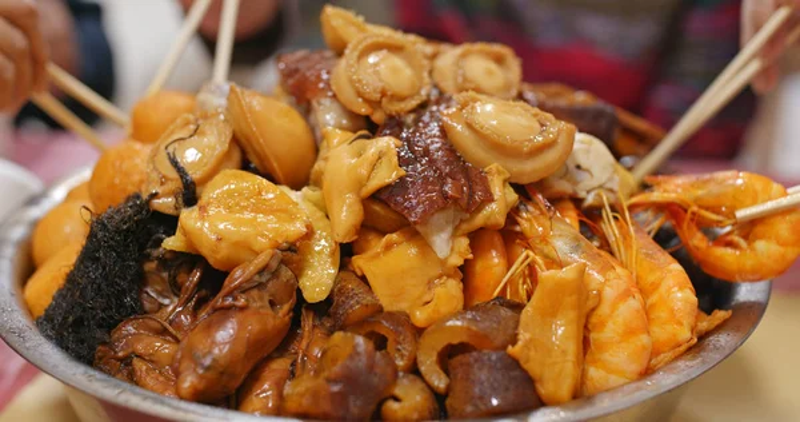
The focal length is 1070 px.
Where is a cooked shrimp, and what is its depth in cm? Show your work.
Position in the image: (612, 307)
Endpoints: (542, 200), (636, 378)
Span in pixels = sqrt((636 - 542)^2 + (378 - 200)^2) = 201 px
Real span: about 9.4 cm
Distance from the camera = focal length * real span / span in pixels = 1070 * 9.4 / 201 = 50.0 cm
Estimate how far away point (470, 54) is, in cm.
61.4
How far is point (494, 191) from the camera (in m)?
0.514
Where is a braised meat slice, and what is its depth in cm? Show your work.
Position in the image: (431, 168)
Endpoints: (404, 118), (467, 213)
Span in pixels = sqrt((467 - 404)^2 + (213 - 118)^2) = 114 px
Real span: about 5.5 cm
Distance from the camera = focal length * real span / span in pixels = 1070 * 5.5 / 114 = 51.6 cm
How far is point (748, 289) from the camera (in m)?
0.573
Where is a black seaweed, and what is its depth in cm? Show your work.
Position in the image: (104, 278)
Endpoints: (63, 349), (147, 199)
Span in pixels = sqrt((147 - 63)^2 + (349 - 199)^2) = 172 px
Real span: about 8.5 cm
Distance from the camera = focal length * real span / span in pixels = 1070 * 8.5 / 172 = 52.9 cm
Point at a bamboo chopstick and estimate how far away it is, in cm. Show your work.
Position in the image: (86, 95)
Endpoints: (47, 67), (127, 124)
Span in pixels = sqrt((127 - 47)^2 + (124 - 67)^2) = 98 px
Real span: about 6.4 cm
Distance from the camera = focal length * real span / span in pixels = 1070 * 6.4 / 98 = 69.9 cm
